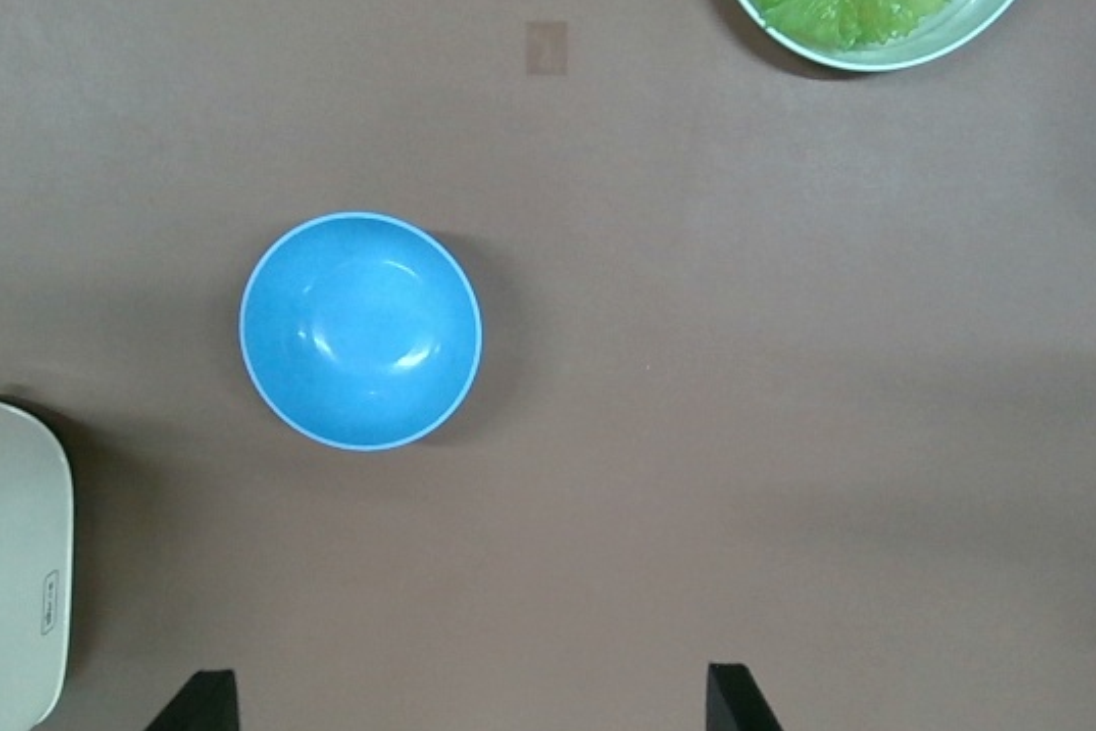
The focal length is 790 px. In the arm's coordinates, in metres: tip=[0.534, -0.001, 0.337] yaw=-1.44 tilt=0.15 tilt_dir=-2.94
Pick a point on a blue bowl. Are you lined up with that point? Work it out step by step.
Blue bowl: pixel (360, 313)
Spot straight below the gripper: (504, 353)
Gap right in the picture ≈ -0.089 m
Gap up in the picture ≈ 0.028 m
Picture right, in the arm's axes = (cos(yaw), sin(yaw)) = (cos(-1.44), sin(-1.44)) = (0.130, -0.991)
Picture up, in the arm's axes = (-sin(yaw), cos(yaw)) = (0.991, 0.130)
Move = gap right * picture right + gap up * picture up = -0.089 * (0.130, -0.991) + 0.028 * (0.991, 0.130) = (0.016, 0.092) m
Target = tip + move = (0.534, -0.001) + (0.016, 0.092) = (0.550, 0.091) m
Length of the move = sqrt(0.016^2 + 0.092^2) = 0.093 m
Lined up (within 0.02 m)? 0.093 >= 0.02, so no
